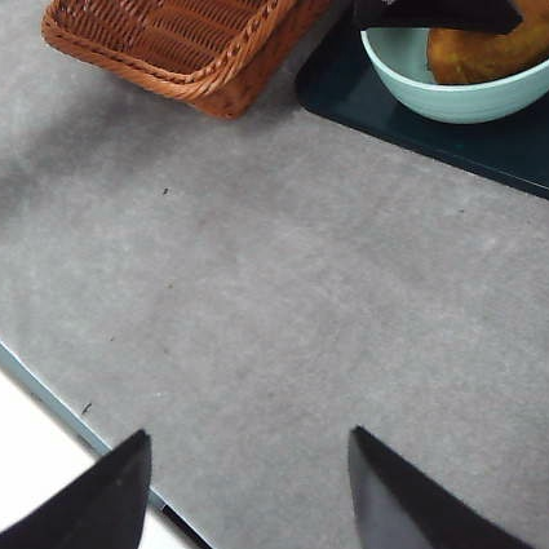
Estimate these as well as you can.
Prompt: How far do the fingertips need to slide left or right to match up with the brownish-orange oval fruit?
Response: Best guess: 0.117 m to the right.

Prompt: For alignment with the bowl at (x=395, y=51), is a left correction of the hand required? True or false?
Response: false

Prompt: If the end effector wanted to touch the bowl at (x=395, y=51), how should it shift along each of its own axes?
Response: Move the gripper 0.088 m to the right, 0.089 m up and 0.275 m forward.

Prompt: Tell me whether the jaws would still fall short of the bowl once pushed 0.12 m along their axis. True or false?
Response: true

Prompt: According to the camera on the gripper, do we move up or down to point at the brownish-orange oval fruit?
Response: In the picture, up.

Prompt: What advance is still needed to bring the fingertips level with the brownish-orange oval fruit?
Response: 0.241 m ahead.

